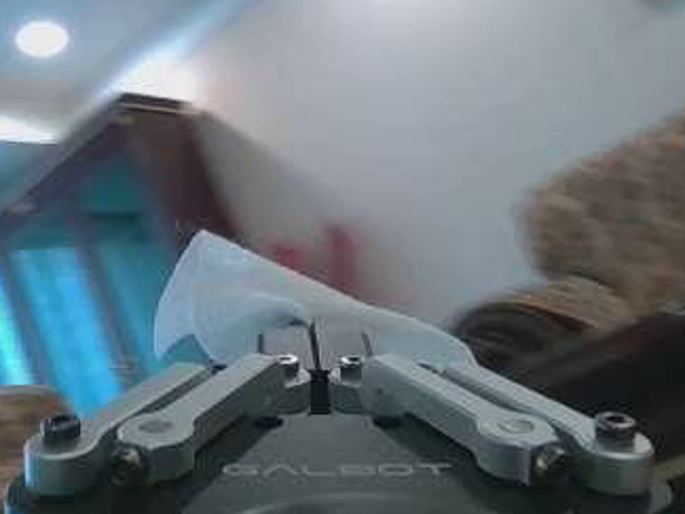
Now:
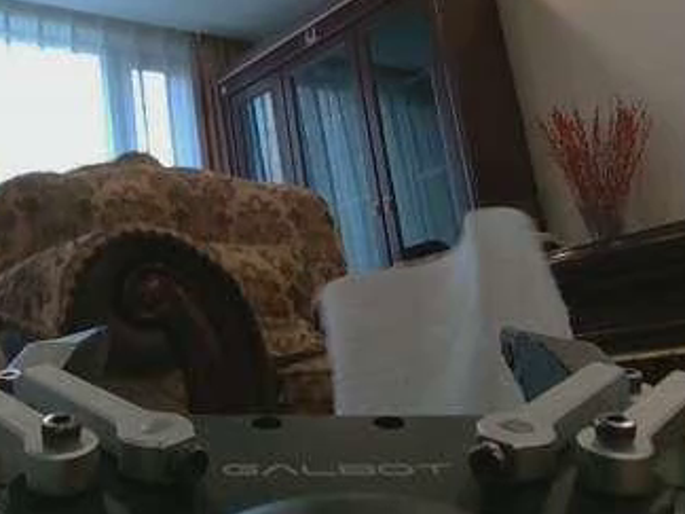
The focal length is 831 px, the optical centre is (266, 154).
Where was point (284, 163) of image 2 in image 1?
[18, 342]
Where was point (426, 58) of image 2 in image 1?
[142, 209]
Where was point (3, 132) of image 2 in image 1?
out of view
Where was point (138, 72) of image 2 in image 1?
out of view
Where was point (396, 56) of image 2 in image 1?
[113, 211]
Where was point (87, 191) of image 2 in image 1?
out of view
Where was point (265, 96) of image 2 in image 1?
out of view
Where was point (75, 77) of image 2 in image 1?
out of view
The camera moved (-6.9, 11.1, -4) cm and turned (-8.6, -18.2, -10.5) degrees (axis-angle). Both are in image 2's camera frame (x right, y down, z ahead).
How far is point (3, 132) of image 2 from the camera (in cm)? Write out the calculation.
Same point in image 1: out of view, so can't triangulate
Depth ≈ 386.7 cm
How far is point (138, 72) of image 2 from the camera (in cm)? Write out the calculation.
Same point in image 1: out of view, so can't triangulate
Depth ≈ 439.8 cm
